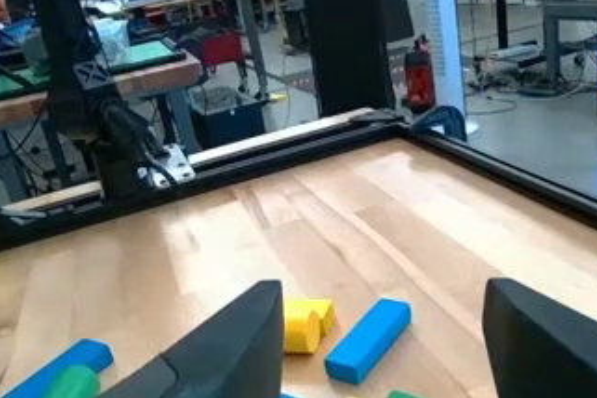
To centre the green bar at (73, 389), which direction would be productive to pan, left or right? left
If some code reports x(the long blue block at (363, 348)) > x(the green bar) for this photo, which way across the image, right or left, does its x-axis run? right
